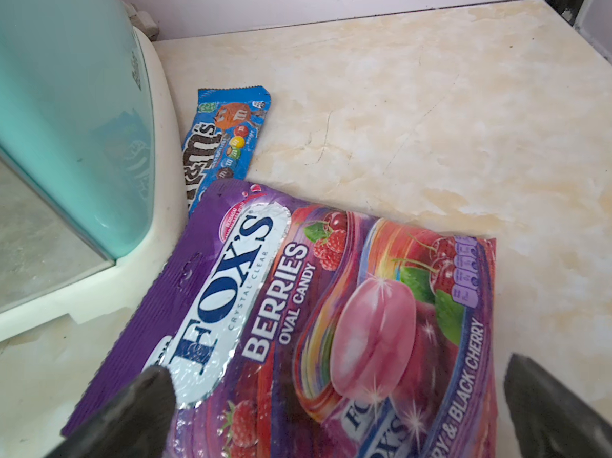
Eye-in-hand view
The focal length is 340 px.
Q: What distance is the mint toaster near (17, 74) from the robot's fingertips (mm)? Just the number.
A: 134
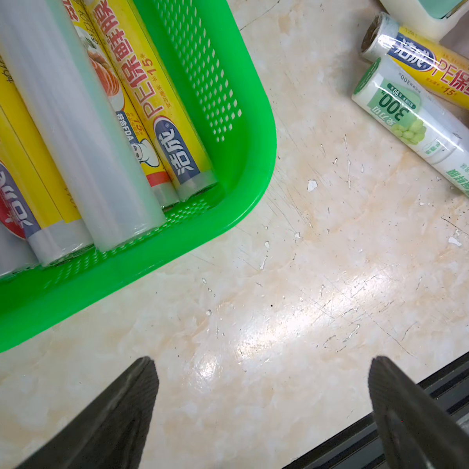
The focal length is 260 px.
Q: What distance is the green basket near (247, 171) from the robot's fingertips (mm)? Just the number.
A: 126
